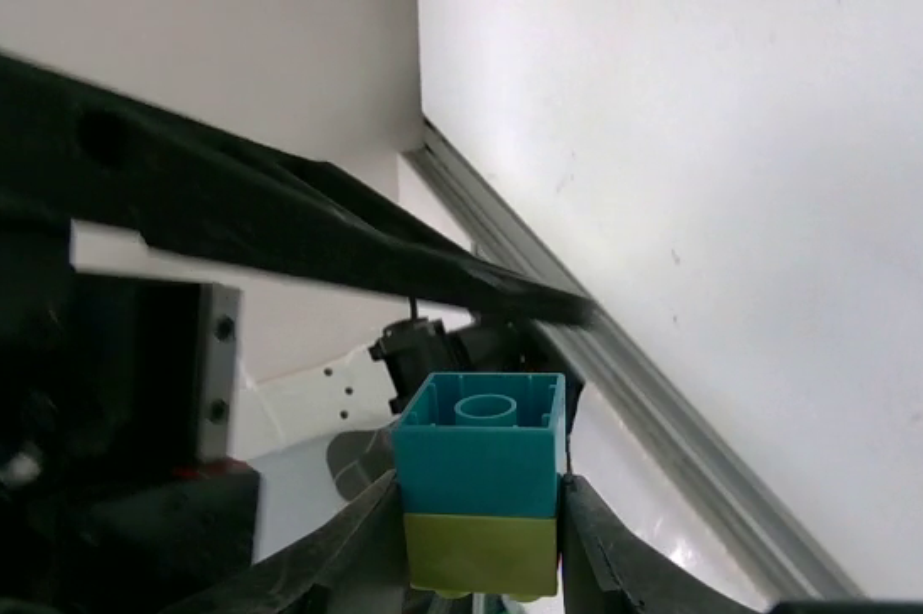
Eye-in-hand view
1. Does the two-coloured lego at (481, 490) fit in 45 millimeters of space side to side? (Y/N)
Y.
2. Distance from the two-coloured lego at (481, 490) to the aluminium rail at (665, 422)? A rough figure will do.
It's about 364 millimeters.
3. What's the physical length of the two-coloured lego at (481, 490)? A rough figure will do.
It's 48 millimeters long.
